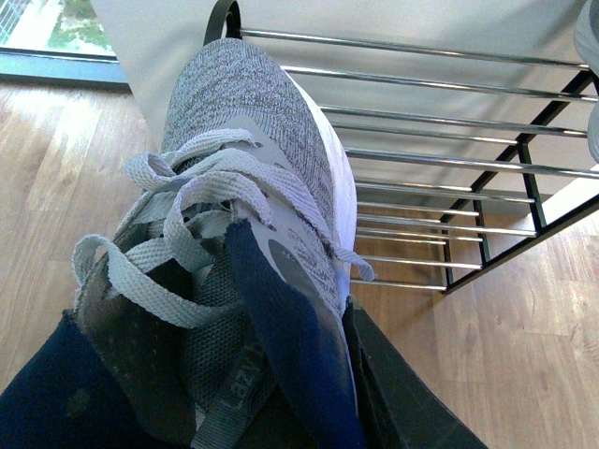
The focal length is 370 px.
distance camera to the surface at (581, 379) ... 733 mm.
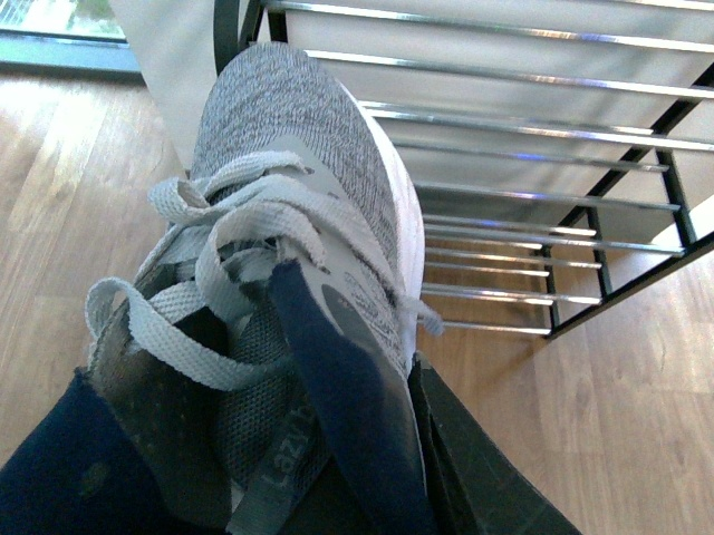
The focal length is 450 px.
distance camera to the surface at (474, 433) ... 73 mm.
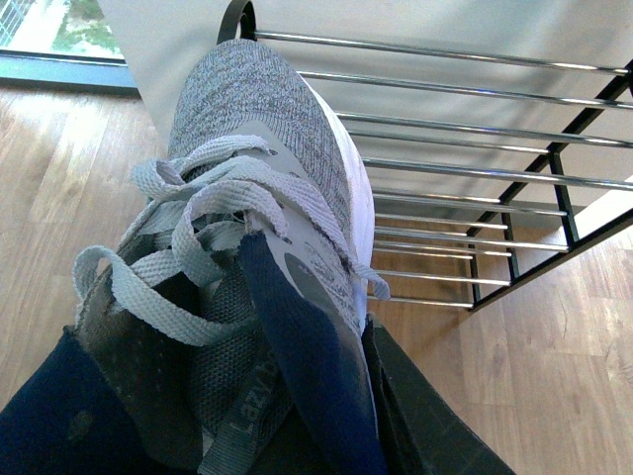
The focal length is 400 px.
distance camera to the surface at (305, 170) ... 116 mm.
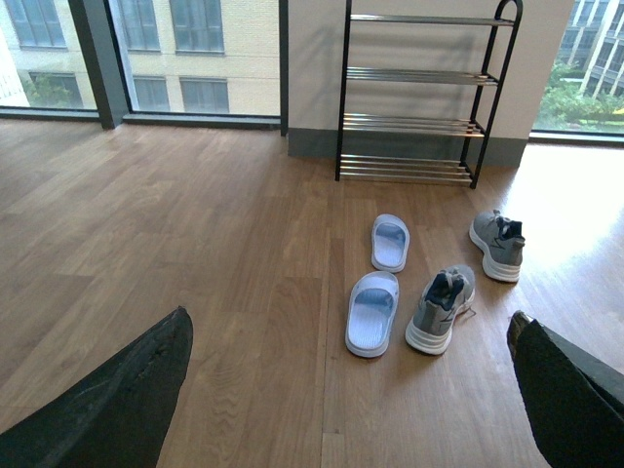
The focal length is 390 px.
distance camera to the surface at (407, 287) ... 913 mm.
